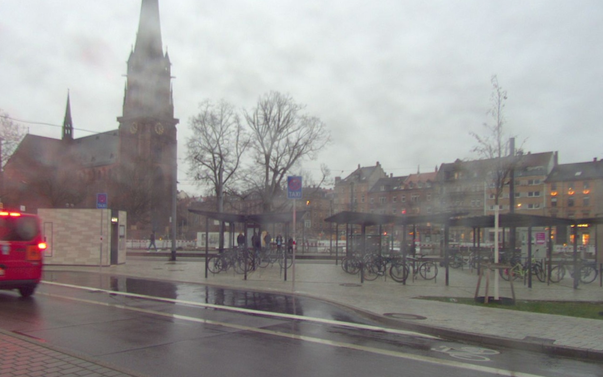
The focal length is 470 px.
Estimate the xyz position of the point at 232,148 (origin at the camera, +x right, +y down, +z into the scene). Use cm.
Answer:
(-1000, -562, 6734)

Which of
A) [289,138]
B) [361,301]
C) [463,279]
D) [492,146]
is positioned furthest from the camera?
[289,138]

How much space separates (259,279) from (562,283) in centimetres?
1154

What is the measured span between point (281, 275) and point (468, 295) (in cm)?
724

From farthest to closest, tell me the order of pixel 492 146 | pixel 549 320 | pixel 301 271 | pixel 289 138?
pixel 289 138 → pixel 301 271 → pixel 492 146 → pixel 549 320

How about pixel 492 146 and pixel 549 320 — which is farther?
pixel 492 146

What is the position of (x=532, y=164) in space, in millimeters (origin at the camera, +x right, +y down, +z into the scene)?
(5729, -555, 12973)

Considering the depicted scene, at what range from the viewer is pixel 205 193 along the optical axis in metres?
61.0

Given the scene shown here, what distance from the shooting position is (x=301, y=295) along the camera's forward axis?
1265 cm

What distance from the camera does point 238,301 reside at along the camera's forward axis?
757 inches

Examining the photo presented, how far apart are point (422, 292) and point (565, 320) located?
19.7 feet

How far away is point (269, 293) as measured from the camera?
13104 mm

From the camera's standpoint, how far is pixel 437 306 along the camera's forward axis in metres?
11.5

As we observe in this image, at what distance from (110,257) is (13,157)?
5066 centimetres

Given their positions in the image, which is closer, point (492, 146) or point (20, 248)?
point (20, 248)

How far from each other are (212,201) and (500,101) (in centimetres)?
5251

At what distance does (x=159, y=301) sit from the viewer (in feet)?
36.0

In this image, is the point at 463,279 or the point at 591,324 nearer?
the point at 591,324

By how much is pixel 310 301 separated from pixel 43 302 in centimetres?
613

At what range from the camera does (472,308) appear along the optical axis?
1134 cm

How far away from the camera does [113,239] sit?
23323 mm

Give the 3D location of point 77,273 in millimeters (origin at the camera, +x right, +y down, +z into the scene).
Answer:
(-9301, 3426, 18412)

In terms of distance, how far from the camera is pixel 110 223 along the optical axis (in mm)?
18855
